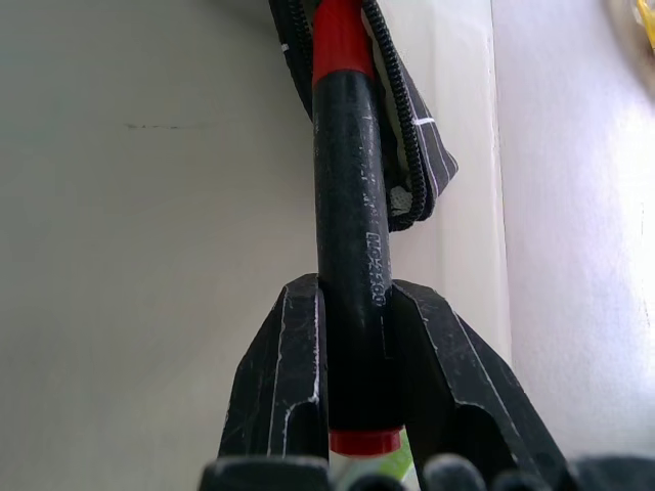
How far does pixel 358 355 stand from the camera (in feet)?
0.271

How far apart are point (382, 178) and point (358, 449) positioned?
0.065 meters

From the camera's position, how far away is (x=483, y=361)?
6.4 centimetres

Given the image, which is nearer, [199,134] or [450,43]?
[199,134]

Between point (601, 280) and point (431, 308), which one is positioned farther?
point (601, 280)

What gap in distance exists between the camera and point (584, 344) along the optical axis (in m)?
0.285

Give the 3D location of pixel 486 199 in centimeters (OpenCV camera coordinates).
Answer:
(10.2, -2.8, 25.3)

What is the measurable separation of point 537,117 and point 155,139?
25.8 cm

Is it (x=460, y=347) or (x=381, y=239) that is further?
(x=381, y=239)

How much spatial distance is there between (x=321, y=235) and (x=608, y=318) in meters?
0.300

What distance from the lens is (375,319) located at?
3.38 inches

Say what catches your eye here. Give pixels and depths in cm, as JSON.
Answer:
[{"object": "red marker", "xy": [348, 206], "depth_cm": 9.8}]

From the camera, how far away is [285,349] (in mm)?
66

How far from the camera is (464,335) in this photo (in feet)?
0.225

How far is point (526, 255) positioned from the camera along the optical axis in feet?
0.869

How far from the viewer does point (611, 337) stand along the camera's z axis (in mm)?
300

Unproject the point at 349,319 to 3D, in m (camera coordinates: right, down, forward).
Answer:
(0.006, 0.016, 0.086)

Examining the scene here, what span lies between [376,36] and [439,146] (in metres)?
0.041
